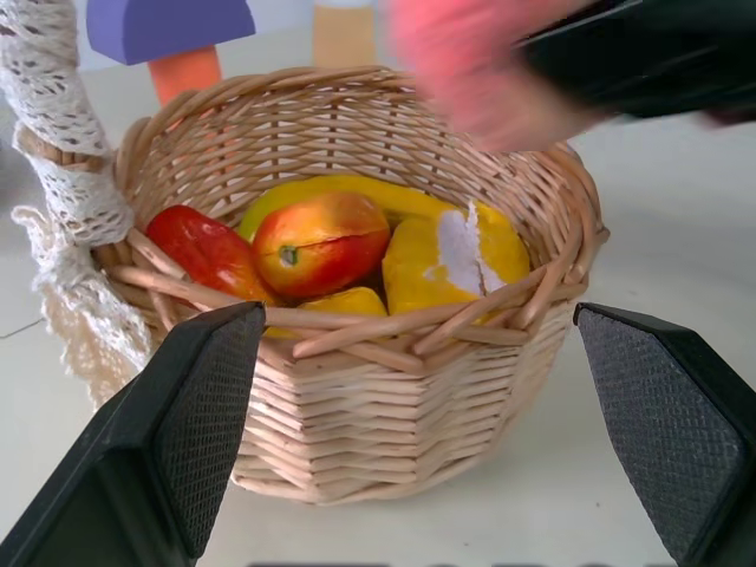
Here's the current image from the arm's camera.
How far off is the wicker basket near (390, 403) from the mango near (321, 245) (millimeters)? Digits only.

87

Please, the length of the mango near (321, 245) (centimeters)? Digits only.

6.6

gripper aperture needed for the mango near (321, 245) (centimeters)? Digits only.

4.4

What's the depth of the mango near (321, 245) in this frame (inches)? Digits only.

8.0

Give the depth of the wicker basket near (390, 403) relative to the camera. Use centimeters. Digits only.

14.0

